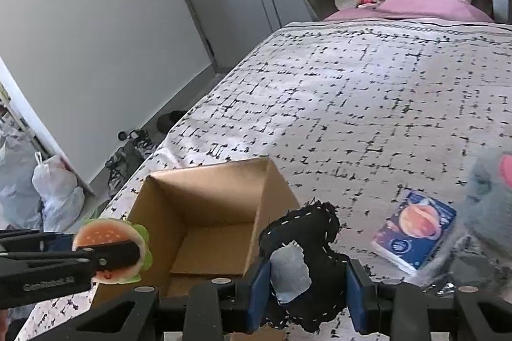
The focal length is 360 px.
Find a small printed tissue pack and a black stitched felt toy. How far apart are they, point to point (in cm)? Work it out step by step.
Small printed tissue pack: at (412, 235), depth ≈ 30.6 cm
Black stitched felt toy: at (309, 290), depth ≈ 13.0 cm
Gap in the image plane ≈ 9.3 cm
Depth gap = 30.6 - 13.0 = 17.6 cm
Total distance = sqrt(gap in the image plane^2 + depth gap^2) = sqrt(9.3^2 + 17.6^2) = 19.9 cm
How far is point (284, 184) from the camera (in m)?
0.34
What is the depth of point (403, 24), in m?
0.64
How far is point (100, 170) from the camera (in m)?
1.34
